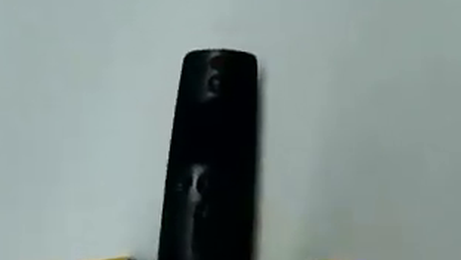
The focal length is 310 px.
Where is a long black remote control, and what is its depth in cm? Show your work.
Pixel: (207, 225)
Opposite edges: (162, 213), (255, 220)
Size in the image = √((255 − 162)² + (220 − 213)²) = 93 px
True size ≈ 3.5 cm
Depth = focal length × true size ÷ size in the image = 310 × 3.5 ÷ 93 = 11.7 cm
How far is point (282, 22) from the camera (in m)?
0.178
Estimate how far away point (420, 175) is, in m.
0.138
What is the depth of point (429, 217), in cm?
12.8
